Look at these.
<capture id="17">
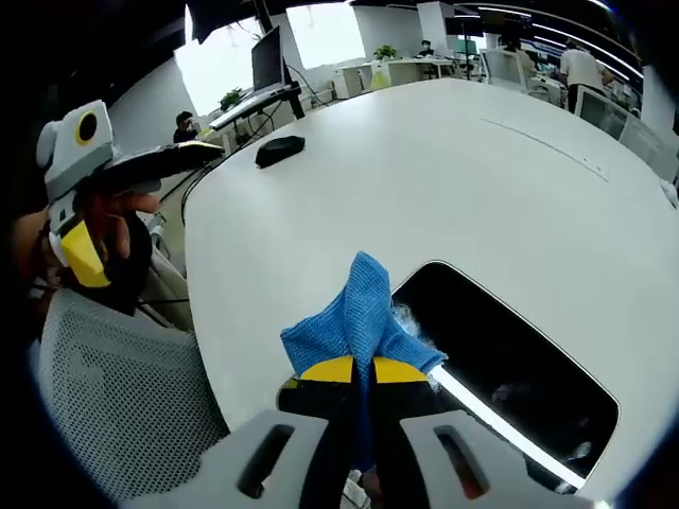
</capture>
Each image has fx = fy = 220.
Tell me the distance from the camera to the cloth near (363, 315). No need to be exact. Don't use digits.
eleven centimetres
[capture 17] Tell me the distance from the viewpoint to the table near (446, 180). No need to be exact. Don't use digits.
twenty-two centimetres
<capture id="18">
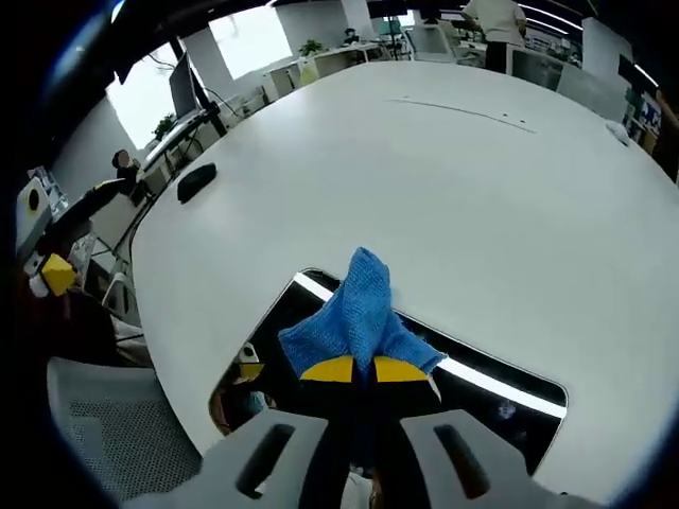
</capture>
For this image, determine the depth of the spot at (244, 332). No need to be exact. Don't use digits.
sixteen centimetres
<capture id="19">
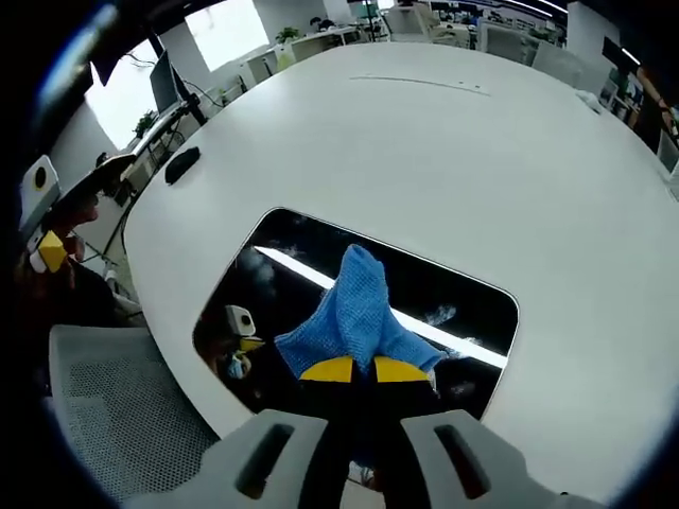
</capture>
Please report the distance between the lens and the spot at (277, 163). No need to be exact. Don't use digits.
twenty-five centimetres
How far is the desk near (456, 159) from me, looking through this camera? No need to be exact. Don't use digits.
twenty centimetres
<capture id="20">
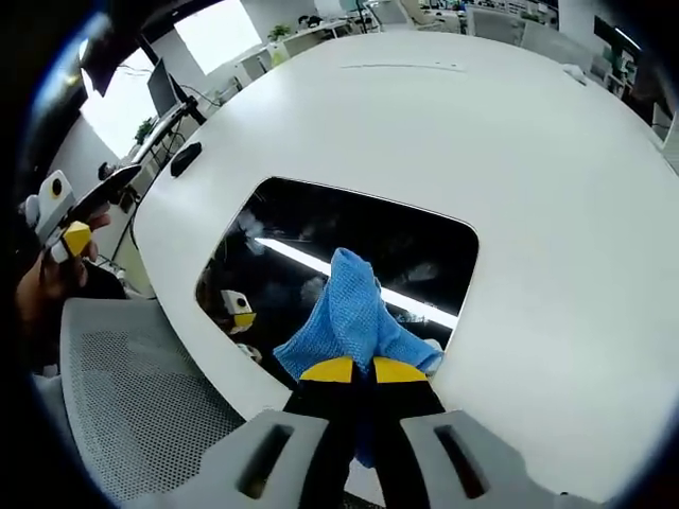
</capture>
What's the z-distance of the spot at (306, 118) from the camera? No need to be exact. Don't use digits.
twenty-nine centimetres
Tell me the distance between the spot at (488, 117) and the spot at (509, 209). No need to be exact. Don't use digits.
fifteen centimetres
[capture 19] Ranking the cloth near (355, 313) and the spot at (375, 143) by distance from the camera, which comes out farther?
the spot at (375, 143)
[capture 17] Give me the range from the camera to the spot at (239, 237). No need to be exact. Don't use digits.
twenty-four centimetres
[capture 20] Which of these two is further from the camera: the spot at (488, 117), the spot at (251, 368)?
the spot at (488, 117)
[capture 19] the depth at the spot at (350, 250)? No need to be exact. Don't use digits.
twelve centimetres
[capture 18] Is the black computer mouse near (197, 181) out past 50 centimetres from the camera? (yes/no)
no
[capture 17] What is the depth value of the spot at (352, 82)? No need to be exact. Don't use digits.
three hundred thirty-nine centimetres
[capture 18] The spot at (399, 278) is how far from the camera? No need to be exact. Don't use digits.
sixteen centimetres
